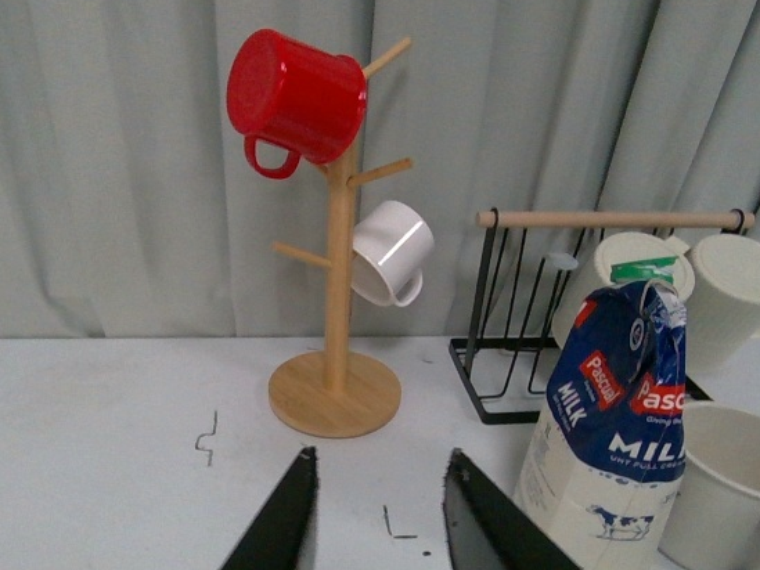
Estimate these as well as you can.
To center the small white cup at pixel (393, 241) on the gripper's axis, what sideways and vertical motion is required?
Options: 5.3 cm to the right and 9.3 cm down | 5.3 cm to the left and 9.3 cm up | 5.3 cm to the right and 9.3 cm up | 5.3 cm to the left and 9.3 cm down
5.3 cm to the right and 9.3 cm down
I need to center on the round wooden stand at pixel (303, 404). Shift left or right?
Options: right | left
left
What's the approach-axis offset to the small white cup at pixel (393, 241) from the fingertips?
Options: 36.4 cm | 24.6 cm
36.4 cm
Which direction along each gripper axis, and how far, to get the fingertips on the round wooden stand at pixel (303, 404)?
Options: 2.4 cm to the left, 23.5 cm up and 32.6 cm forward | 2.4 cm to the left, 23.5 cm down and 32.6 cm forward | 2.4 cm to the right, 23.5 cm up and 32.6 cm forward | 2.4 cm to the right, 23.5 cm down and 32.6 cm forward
2.4 cm to the left, 23.5 cm down and 32.6 cm forward
